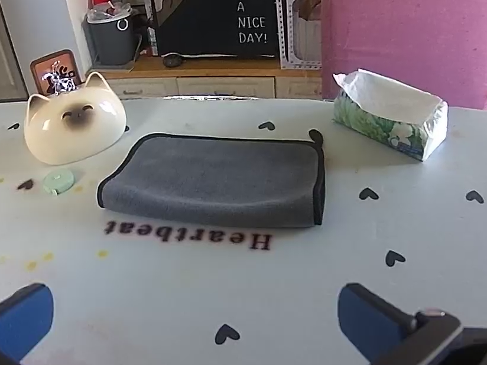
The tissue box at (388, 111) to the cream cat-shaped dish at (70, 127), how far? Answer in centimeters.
I get 48.6 centimeters.
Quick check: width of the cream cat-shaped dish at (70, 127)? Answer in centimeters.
Approximately 11.2 centimeters.
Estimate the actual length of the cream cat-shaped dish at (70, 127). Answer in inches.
It's about 6.9 inches long.
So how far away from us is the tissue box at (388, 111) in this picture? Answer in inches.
23.4 inches.
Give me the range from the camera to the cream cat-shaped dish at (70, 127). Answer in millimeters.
It's 672 millimeters away.
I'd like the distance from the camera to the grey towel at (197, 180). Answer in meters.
Estimated at 0.611 meters.
